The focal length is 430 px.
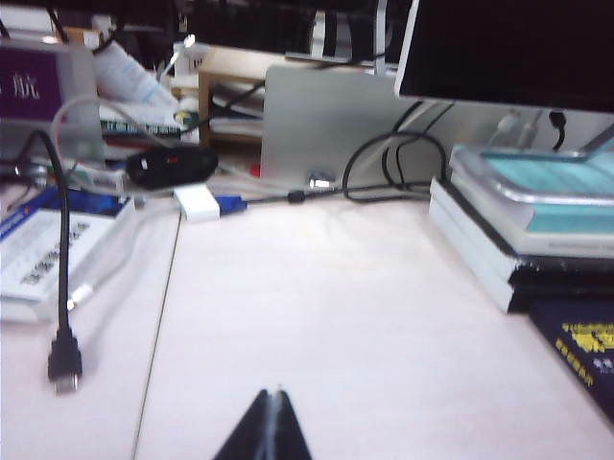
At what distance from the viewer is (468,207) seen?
516mm

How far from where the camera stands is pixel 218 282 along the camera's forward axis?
16.41 inches

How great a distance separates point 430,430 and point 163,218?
14.07 inches

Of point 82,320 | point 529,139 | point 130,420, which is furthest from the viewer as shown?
point 529,139

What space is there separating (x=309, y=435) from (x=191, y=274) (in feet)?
0.654

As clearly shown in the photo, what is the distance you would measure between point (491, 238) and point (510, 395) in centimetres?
17.1

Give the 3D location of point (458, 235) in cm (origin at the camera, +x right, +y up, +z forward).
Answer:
(17.0, -0.5, 51.8)

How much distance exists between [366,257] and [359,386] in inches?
7.18

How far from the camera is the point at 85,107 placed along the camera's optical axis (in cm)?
52.5

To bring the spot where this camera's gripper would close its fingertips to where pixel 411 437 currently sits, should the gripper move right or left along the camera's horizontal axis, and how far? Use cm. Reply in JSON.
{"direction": "right", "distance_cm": 7.4}

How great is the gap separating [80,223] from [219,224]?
0.466ft

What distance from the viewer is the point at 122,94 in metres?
0.617

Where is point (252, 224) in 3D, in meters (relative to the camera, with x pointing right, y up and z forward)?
(-0.074, 0.008, 0.518)

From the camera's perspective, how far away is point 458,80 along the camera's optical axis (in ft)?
1.322

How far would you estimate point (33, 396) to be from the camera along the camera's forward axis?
28.8cm

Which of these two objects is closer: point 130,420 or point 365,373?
point 130,420

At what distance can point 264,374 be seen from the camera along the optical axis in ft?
1.078

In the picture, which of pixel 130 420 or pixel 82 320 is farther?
pixel 82 320

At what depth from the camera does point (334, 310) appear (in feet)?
1.321

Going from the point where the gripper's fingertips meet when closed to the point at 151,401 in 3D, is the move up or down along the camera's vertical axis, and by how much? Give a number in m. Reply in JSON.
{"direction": "down", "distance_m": 0.077}

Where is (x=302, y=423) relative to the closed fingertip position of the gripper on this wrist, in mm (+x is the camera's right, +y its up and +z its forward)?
(1, -93, 203)

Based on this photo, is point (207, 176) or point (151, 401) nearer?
point (151, 401)

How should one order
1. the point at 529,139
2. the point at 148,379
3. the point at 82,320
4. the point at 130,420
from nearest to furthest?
1. the point at 130,420
2. the point at 148,379
3. the point at 82,320
4. the point at 529,139

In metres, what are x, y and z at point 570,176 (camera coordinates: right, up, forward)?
(0.297, 0.063, 0.509)

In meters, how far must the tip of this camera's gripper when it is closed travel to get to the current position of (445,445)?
0.247

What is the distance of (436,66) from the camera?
0.392 metres

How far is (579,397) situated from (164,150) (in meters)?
0.519
